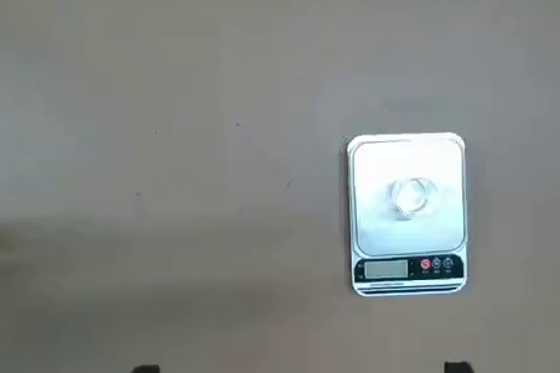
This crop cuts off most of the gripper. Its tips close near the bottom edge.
**Question:** Can you tell how far the scale located at x=408, y=202 is from the camera? Use cm. A rough figure will do. Tell me briefly.
**Answer:** 59 cm.

**Question:** State the lateral offset of the scale located at x=408, y=202 with respect to the gripper tips. Use cm. A rough figure will do. Answer in a sentence.
**Answer:** My estimate is 10 cm to the right.

